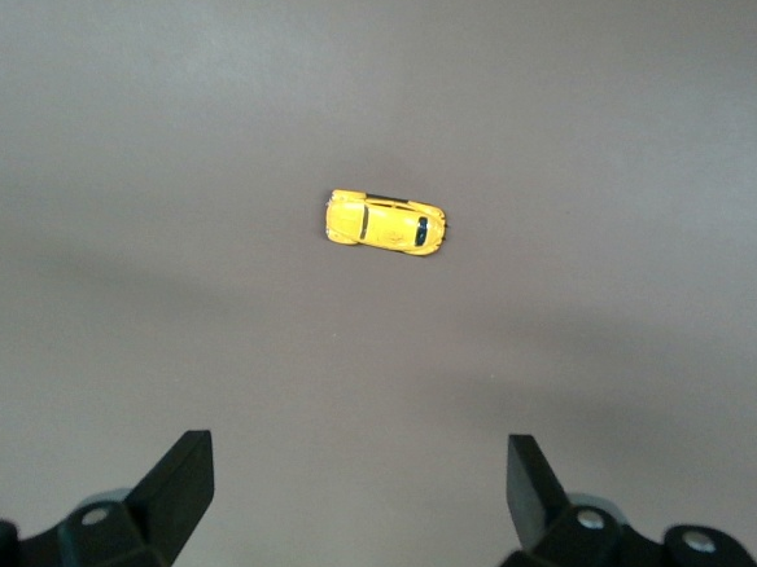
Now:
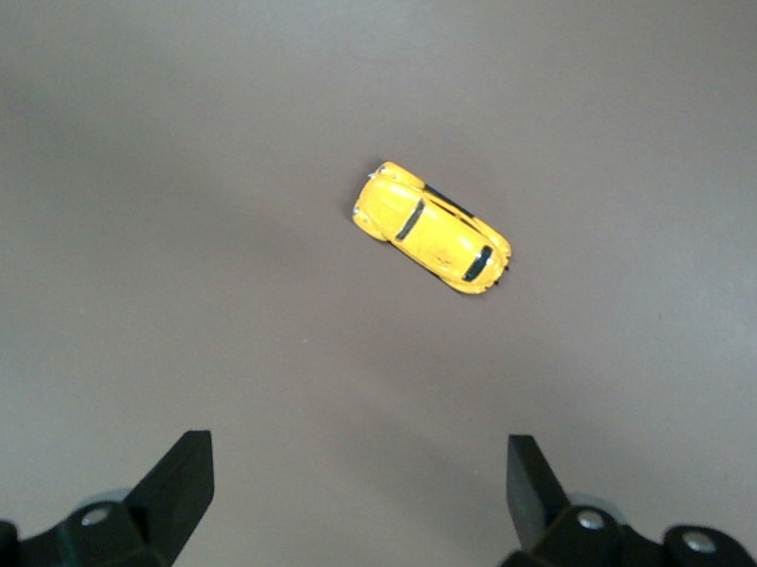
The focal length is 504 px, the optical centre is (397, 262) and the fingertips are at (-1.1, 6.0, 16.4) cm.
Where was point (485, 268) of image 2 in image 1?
[428, 232]
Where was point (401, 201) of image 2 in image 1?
[353, 212]
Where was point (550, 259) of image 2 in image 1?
[473, 207]
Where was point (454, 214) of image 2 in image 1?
[390, 205]
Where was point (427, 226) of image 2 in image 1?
[375, 221]
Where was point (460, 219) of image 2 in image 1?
[396, 207]
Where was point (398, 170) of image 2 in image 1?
[343, 193]
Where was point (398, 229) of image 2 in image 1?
[359, 232]
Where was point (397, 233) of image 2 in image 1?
[359, 235]
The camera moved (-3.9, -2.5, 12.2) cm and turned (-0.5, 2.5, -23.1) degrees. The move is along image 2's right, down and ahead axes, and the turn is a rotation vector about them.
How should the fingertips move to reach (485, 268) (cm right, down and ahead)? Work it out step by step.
Match in image 1: (428, 232)
Lens distortion: small
With the camera's turn undone = (428, 232) rotated by (0.5, -2.5, 23.1) degrees = (417, 238)
Disparity in x = 417 - 485 = -68 px
Pixels from centre = 417 - 397 = 20 px
Depth = (focal length * move right - pixels from centre * move ahead) / disparity = (504 * (-3.9) - 20 * 12.2) / (-68) = (-1965.6 - 244) / (-68) = -2209.6 / (-68) = 32.5 cm
Right of the camera = (x - centre x) * depth / focal length = (485 - 397) * 32.5 / 504 = 5.7 cm
Down from the camera = (y - centre y) * depth / focal length = (268 - 262) * 32.5 / 504 = 0.4 cm
Offset = (right, down, depth) - fingertips = (5.7, 0.4, 32.5) - (-1.1, 6.0, 16.4) = (6.8, -5.6, 16.1) cm
If I closed now, would that point be between the fingertips? no
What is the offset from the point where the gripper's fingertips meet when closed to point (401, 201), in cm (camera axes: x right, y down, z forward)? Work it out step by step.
Match in image 1: (353, 212)
Lens distortion: small
With the camera's turn undone = (353, 212) rotated by (0.5, -2.5, 23.1) degrees = (355, 190)
Disparity in x = 355 - 401 = -46 px
Pixels from centre = 355 - 397 = -42 px
Depth = (focal length * move right - pixels from centre * move ahead) / disparity = (504 * (-3.9) - (-42) * 12.2) / (-46) = (-1965.6 - (-512.4)) / (-46) = -1453.2 / (-46) = 31.6 cm
Right of the camera = (x - centre x) * depth / focal length = (401 - 397) * 31.6 / 504 = 0.3 cm
Down from the camera = (y - centre y) * depth / focal length = (201 - 262) * 31.6 / 504 = -3.8 cm
Offset = (right, down, depth) - fingertips = (0.3, -3.8, 31.6) - (-1.1, 6.0, 16.4) = (1.4, -9.8, 15.2) cm
If I closed now, would that point be between the fingertips? no
